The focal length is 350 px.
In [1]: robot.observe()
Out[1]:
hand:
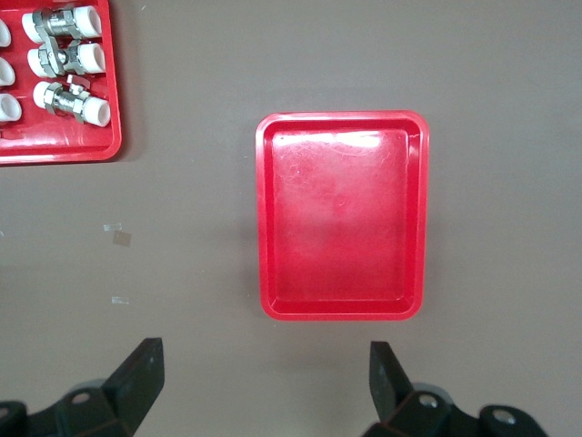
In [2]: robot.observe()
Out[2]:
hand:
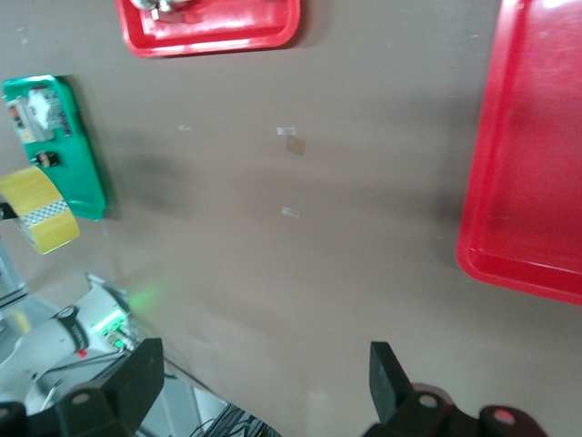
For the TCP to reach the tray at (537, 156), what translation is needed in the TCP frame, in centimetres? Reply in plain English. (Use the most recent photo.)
In the end effector's own frame, reaching the tray at (537, 156) takes a move of 27.0 centimetres right, 10.3 centimetres up and 21.5 centimetres forward.

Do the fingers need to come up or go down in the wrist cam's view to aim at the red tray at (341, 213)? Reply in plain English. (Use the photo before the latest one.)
Per the wrist feed, pointing the jaws at the red tray at (341, 213) needs a move up.

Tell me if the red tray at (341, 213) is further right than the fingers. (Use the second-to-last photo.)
yes

